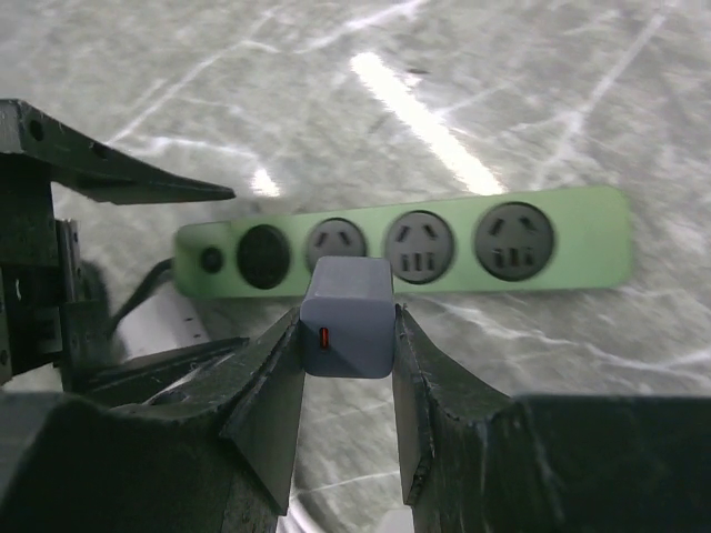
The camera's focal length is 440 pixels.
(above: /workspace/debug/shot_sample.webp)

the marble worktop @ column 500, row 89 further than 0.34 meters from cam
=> nope
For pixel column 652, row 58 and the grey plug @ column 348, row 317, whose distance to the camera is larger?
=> pixel column 652, row 58
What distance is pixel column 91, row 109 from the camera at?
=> 0.336 meters
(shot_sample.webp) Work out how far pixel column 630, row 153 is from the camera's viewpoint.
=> 0.210 meters
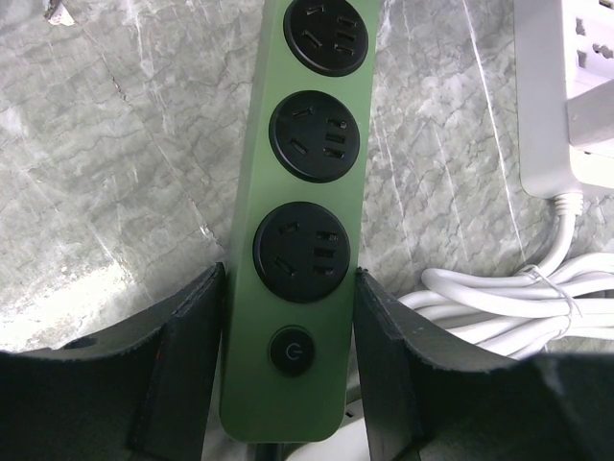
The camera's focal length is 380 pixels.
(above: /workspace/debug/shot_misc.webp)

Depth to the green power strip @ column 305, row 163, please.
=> 0.133 meters
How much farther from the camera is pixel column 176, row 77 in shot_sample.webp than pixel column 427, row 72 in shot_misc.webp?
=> 0.102 meters
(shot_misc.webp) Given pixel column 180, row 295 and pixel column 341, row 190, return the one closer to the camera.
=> pixel column 180, row 295
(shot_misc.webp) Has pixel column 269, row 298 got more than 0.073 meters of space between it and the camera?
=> yep
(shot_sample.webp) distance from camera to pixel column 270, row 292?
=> 0.248 meters
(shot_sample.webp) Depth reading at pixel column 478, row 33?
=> 0.235 meters
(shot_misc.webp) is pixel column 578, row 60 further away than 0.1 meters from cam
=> yep
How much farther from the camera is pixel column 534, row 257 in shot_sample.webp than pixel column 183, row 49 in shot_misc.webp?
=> 0.035 meters
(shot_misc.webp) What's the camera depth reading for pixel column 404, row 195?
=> 0.190 meters
